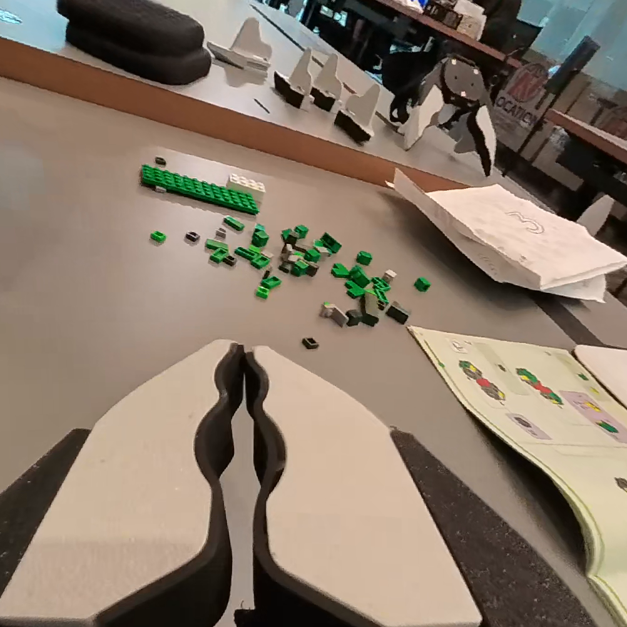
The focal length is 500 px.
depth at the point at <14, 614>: 5.3 cm
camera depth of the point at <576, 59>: 356.9 cm
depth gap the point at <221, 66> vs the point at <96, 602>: 63.9 cm
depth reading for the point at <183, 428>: 9.0 cm
